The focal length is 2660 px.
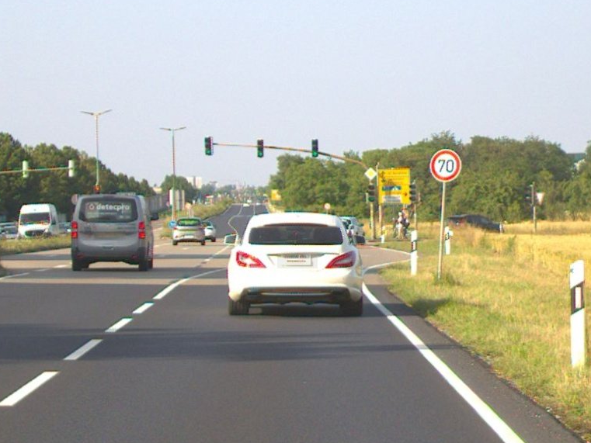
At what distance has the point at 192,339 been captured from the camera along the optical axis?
1175 inches

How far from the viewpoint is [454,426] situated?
1829 cm

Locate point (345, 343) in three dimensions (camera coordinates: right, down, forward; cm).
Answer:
(54, 133, 2917)

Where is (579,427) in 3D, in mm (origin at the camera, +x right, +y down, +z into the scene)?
(1996, 1434, 18640)

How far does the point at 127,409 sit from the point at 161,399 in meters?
1.08

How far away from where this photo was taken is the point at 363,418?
1908cm

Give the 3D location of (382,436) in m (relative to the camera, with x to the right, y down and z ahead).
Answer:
(0.58, 1.42, 17.70)

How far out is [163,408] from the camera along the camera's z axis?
1970 cm

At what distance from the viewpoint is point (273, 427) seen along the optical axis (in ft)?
59.9

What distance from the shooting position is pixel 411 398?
68.5 feet

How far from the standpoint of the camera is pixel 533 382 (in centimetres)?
2313

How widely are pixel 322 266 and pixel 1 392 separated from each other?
1442 centimetres

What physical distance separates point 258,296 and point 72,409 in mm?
16269

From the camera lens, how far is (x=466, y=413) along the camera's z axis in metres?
19.5

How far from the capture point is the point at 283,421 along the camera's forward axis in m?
18.5

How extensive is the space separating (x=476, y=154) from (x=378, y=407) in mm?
29989

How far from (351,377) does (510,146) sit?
2663cm
